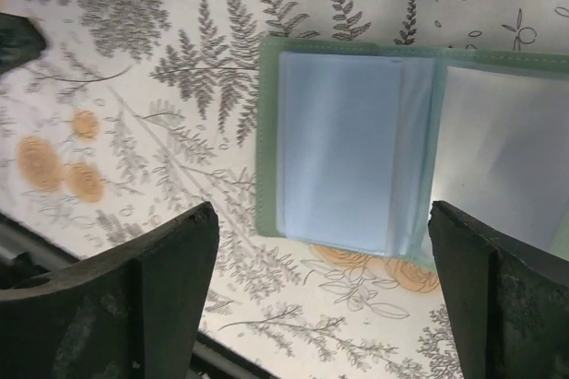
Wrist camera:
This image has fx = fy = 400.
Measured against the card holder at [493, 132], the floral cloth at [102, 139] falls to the left in the image.
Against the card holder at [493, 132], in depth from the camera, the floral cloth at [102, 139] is farther.
